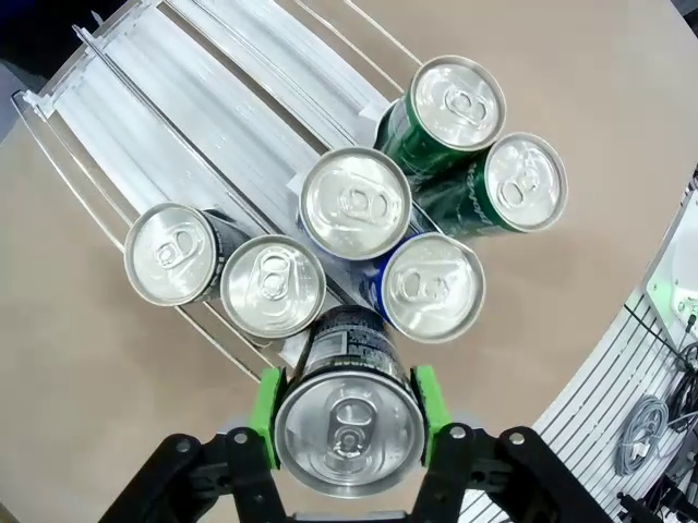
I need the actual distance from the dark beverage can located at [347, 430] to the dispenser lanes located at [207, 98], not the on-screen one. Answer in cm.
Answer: 28.8
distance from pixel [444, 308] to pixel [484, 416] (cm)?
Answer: 21.6
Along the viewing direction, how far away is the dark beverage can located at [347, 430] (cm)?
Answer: 11.4
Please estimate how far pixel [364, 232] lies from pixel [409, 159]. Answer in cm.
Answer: 6.9
